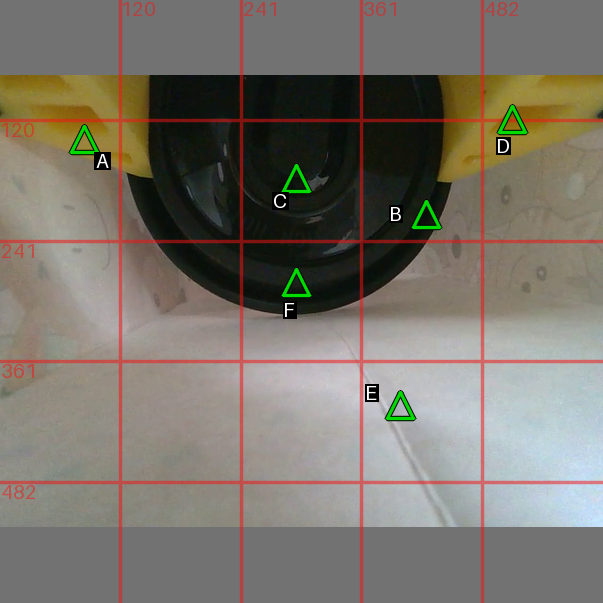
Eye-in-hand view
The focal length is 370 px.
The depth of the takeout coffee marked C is 81 mm.
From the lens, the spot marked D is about 69 mm away.
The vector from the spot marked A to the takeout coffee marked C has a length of 42 mm.
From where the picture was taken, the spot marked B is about 92 mm away.
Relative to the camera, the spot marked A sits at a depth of 71 mm.
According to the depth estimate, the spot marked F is 84 mm from the camera.
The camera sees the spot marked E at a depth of 71 mm.
